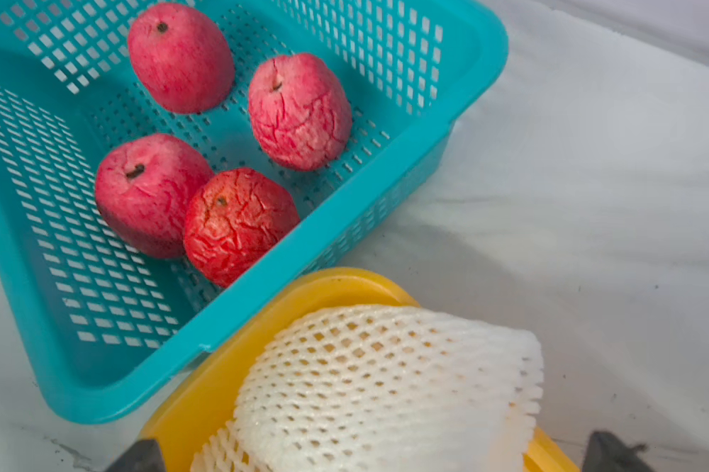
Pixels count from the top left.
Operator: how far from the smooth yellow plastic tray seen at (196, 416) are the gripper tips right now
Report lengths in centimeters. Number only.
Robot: 17.2
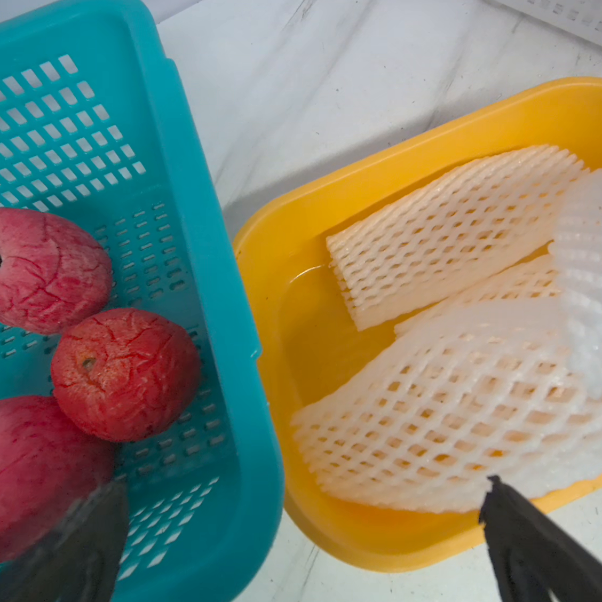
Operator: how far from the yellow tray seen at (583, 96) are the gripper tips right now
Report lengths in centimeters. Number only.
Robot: 23.1
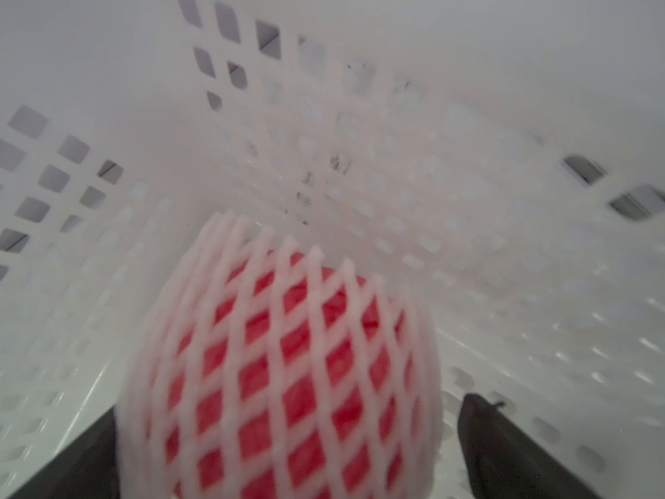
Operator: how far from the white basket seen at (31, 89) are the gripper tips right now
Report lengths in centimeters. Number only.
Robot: 11.0
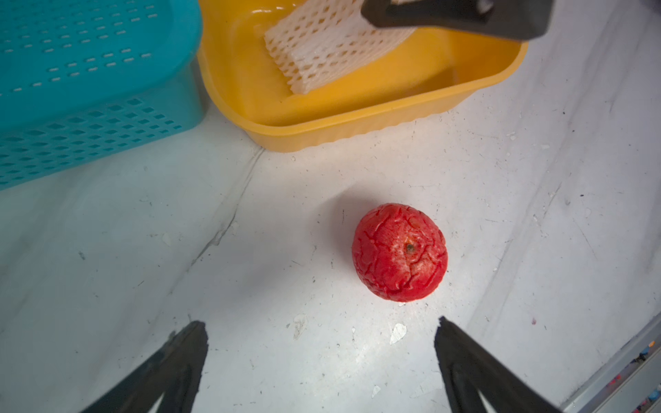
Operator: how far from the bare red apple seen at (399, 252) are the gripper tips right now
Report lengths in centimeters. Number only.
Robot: 7.4
